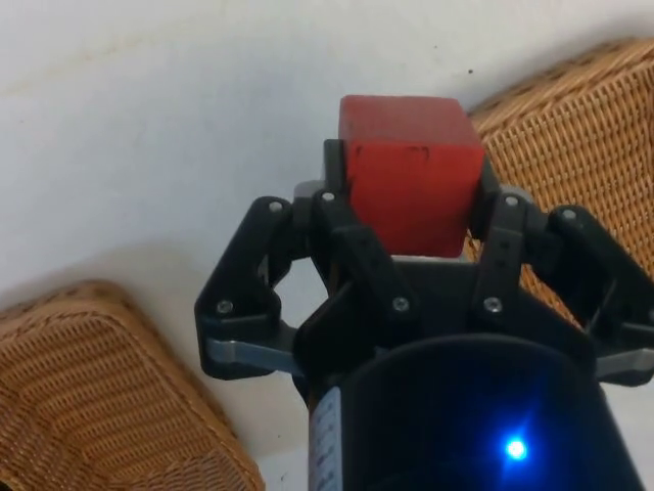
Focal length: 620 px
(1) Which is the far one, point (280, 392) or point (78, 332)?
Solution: Point (280, 392)
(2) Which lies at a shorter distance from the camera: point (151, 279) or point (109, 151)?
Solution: Point (109, 151)
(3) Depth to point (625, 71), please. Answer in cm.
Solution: Approximately 42 centimeters
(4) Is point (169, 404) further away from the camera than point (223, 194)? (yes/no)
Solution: Yes
